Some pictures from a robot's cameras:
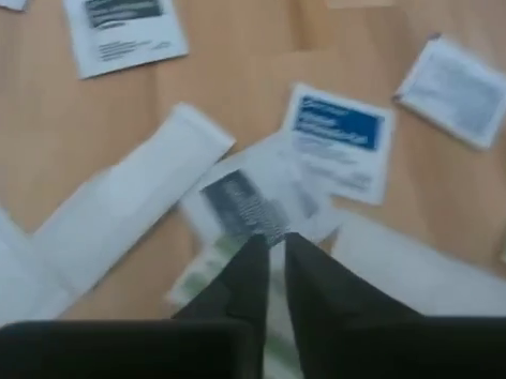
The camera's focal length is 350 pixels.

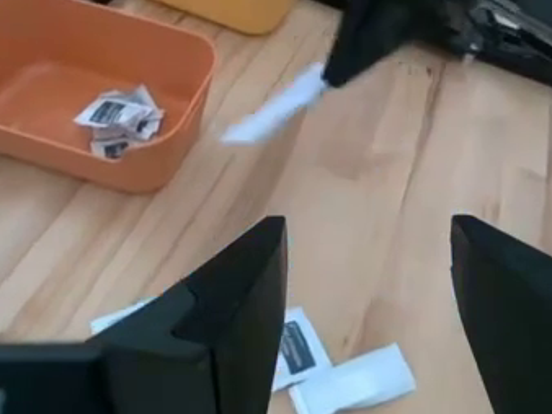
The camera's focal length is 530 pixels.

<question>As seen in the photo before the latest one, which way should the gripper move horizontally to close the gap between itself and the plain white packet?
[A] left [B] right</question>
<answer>A</answer>
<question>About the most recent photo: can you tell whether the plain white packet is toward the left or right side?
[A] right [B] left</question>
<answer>A</answer>
